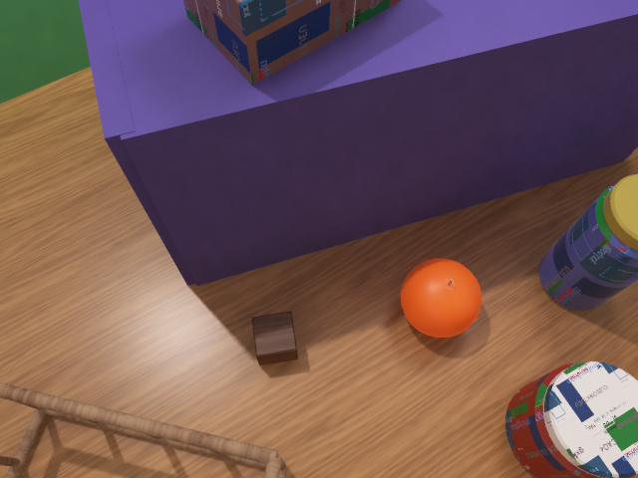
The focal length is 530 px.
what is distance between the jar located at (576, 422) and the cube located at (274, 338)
Around 0.244 metres.

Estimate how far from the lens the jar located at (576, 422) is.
Around 0.384 metres.

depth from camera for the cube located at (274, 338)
Around 0.467 metres.

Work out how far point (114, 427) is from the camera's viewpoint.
Around 0.456 metres.

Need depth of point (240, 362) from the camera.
Around 0.493 metres.

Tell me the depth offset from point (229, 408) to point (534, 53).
Around -0.107 metres.

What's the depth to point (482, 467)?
Around 0.457 metres.

